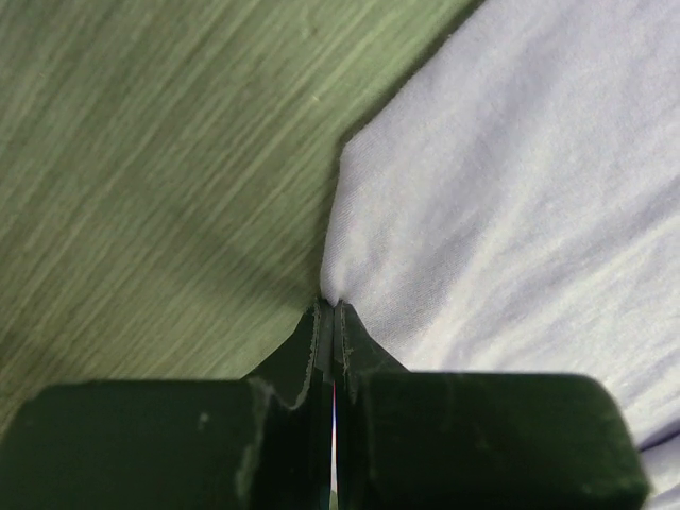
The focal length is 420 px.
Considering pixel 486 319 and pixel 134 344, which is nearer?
pixel 134 344

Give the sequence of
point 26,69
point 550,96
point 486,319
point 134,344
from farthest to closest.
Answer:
point 486,319 > point 134,344 > point 550,96 > point 26,69

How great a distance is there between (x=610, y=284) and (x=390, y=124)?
115mm

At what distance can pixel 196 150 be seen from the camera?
120 millimetres

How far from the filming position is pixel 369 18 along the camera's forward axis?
0.110 metres

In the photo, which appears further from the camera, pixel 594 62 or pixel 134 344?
pixel 134 344

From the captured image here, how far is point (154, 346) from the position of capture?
6.02 inches

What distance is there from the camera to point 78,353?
5.89 inches

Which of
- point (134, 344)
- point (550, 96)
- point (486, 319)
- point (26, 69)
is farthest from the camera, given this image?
point (486, 319)

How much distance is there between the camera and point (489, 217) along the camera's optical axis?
14.5 cm

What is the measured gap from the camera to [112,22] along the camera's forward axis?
0.337 feet

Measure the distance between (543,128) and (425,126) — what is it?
3.9 cm

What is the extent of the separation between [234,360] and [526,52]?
14.3cm

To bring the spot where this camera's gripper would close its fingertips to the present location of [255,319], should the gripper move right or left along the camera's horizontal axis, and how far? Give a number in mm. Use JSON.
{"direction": "left", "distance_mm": 28}

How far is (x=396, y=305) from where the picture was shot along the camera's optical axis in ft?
0.523

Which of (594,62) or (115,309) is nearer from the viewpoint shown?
(594,62)

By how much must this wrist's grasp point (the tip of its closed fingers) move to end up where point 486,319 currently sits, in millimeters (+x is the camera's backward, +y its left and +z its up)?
(-22, -63, -7)

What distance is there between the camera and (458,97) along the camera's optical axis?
0.404 feet

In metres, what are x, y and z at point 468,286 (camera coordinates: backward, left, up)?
(-0.160, -0.049, -0.011)

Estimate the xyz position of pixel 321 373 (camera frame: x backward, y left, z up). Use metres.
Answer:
(-0.083, 0.004, -0.023)

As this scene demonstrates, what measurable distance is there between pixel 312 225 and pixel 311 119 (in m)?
0.034

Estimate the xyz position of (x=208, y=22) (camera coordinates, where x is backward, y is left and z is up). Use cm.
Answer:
(-10.5, 3.4, 6.0)

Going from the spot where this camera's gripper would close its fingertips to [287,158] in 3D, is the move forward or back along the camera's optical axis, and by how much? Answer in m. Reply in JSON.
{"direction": "back", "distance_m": 0.024}

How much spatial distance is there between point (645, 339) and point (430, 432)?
0.203 m

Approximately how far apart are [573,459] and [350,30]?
0.365 feet

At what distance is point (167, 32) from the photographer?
0.345ft

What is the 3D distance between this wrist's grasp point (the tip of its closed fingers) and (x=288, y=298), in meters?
0.016
